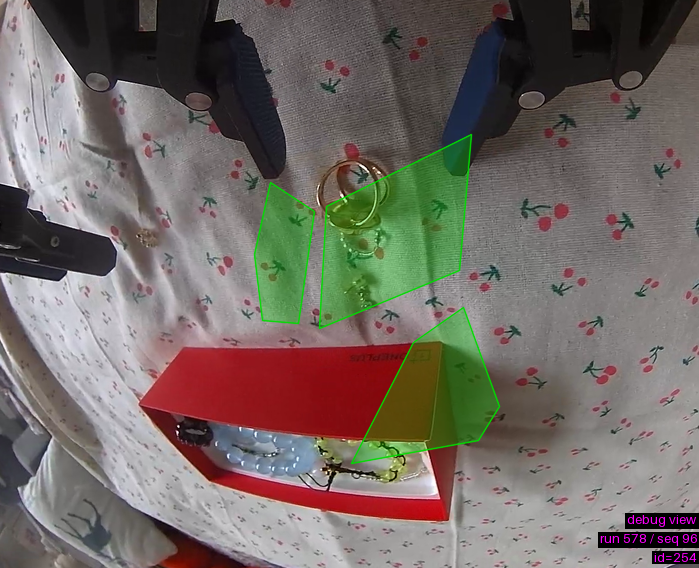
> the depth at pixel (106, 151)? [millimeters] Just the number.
147
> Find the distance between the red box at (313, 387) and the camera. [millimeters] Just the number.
168
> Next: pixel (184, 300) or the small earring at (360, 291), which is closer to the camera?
small earring at (360, 291)
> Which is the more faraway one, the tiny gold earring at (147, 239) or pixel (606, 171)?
tiny gold earring at (147, 239)
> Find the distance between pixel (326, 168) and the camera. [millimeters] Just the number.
135
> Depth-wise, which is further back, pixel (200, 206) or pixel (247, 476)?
pixel (247, 476)
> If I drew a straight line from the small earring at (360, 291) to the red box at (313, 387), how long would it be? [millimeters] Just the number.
52
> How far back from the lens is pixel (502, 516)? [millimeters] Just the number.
236
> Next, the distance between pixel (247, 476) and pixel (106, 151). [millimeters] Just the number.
232
